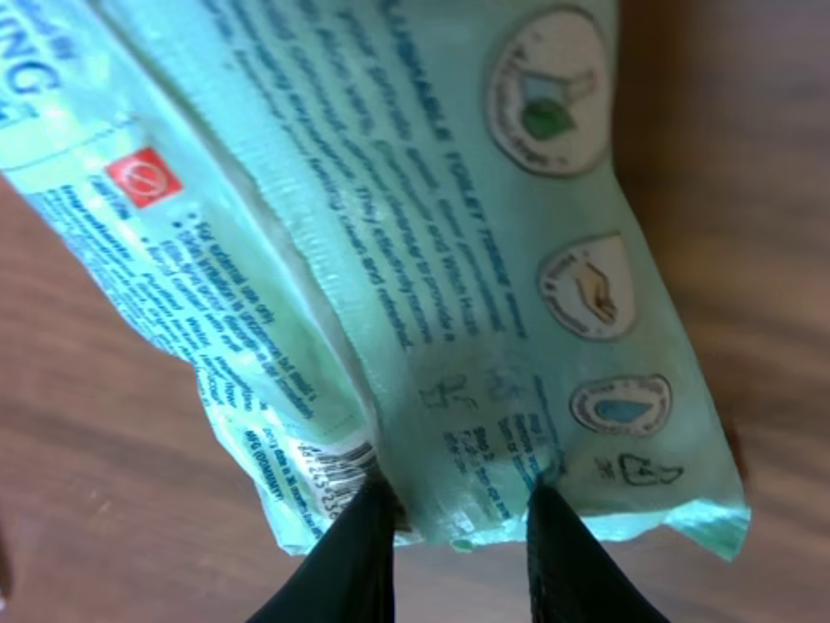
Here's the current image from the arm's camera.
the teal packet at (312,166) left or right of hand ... left
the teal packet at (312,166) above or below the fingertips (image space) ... above
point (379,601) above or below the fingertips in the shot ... below
